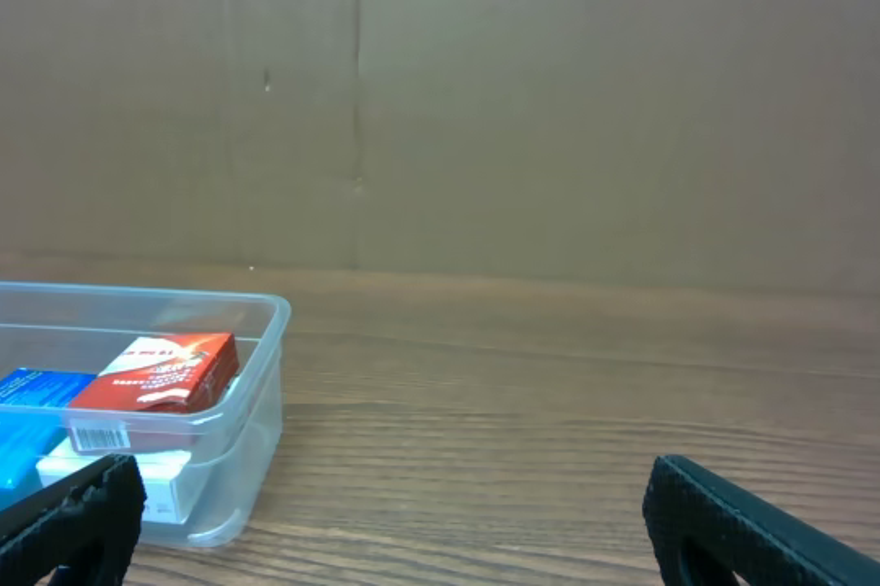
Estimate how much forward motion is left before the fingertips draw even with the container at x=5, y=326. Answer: 26.4 centimeters
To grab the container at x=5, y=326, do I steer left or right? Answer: left
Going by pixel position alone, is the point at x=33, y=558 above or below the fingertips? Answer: below
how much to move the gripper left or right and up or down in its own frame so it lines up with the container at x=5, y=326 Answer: left by 28.0 centimeters, then down by 11.2 centimeters
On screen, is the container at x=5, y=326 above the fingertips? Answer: yes
